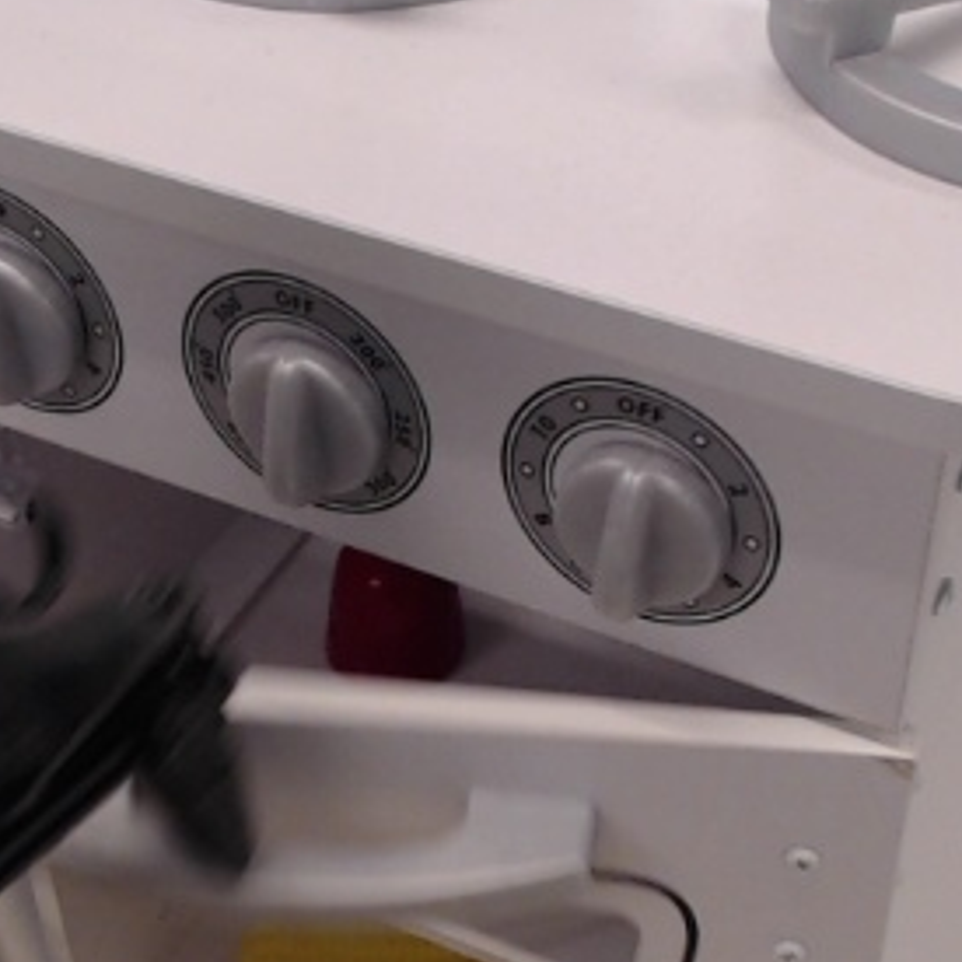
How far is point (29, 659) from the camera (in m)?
0.41
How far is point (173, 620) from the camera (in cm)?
40.9
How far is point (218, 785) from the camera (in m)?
0.43
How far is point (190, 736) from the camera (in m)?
0.42
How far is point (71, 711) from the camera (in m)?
0.40
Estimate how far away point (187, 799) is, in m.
0.43
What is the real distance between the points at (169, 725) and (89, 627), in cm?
2.5
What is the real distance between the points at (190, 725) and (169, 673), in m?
0.01
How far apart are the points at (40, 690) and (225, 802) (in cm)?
5.0
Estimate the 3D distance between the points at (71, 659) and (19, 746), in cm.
2.7
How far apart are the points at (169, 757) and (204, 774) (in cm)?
1.3
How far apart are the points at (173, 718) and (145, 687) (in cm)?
0.8
